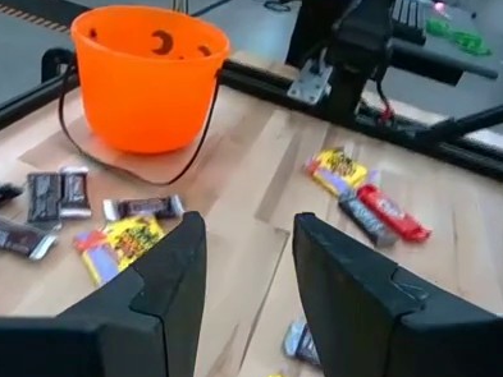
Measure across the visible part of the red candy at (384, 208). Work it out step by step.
True size ≈ 9.1 cm
Edge pixels: (359, 188), (422, 239)
Size in pixels = √((422 - 359)² + (239 - 188)²) = 81 px
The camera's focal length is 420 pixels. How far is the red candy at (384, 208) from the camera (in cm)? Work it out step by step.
Depth = focal length · true size / size in pixels = 420 · 9.1 / 81 = 47.2 cm
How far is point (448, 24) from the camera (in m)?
1.01
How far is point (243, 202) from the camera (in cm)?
47.1
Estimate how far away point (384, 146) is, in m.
0.64
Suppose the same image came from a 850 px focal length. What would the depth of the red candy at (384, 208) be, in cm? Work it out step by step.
Depth = focal length · true size / size in pixels = 850 · 9.1 / 81 = 95.5 cm
